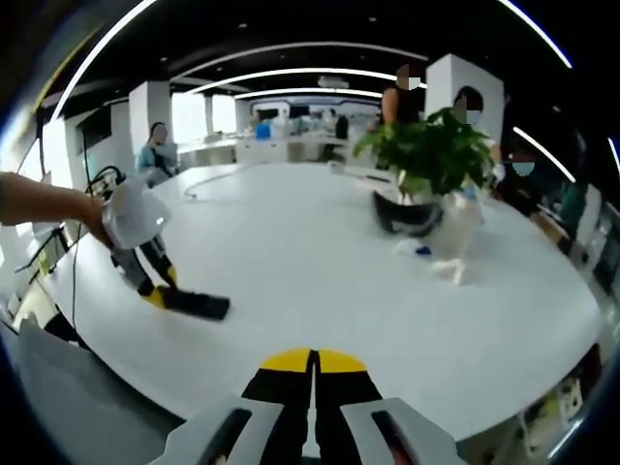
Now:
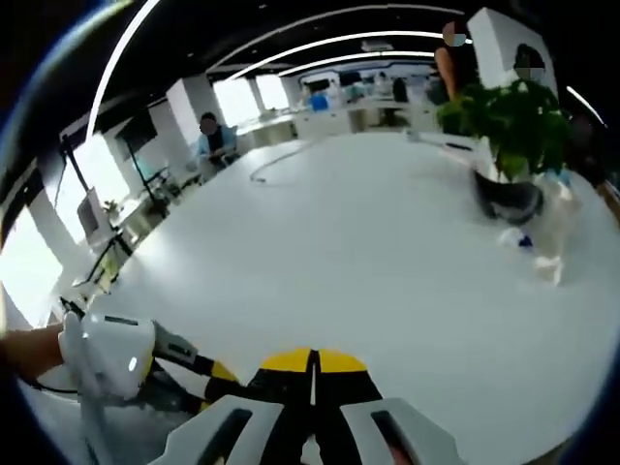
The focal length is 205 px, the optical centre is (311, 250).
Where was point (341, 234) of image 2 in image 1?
[252, 241]
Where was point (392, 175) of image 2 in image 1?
[307, 199]
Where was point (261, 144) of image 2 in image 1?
[200, 164]
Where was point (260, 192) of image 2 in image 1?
[191, 207]
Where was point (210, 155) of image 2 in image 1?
[153, 167]
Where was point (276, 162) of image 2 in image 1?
[209, 181]
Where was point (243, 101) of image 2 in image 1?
[195, 118]
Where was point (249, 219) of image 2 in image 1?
[178, 226]
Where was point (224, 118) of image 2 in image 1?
[173, 133]
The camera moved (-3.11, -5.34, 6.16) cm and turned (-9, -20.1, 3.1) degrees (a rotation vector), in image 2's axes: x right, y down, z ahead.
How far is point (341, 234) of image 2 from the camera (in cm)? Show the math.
In image 1: (252, 241)
Lens distortion: small
Corrected for the turn = (252, 241) rotated by (9, 20.1, -3.1) degrees = (324, 210)
Parallax in y = 210 - 234 = -24 px
Pixels from centre = 210 - 250 = -40 px
Depth = (focal length × move down - pixels from centre × move ahead) / parallax = (205 × (-5.34) - (-40) × 6.16) / (-24) = (-1094.7 - (-246.4)) / (-24) = -848.3 / (-24) = 35.3 cm
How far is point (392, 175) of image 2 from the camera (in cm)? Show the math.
In image 1: (307, 199)
Lens distortion: too large to triangulate
Depth by eye ≈ 48.3 cm
